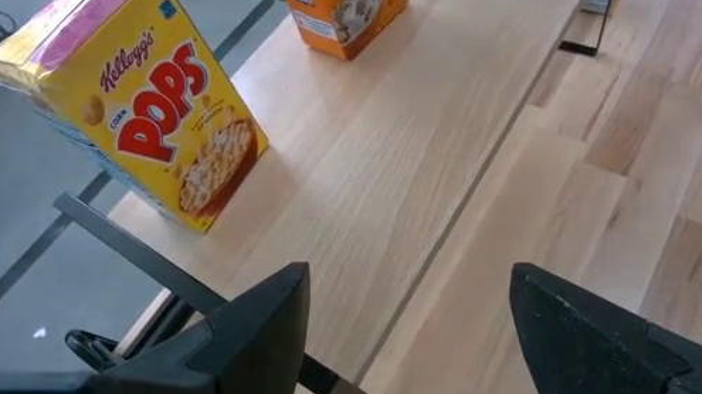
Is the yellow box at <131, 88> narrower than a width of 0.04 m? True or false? false
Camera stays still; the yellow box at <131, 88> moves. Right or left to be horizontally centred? right
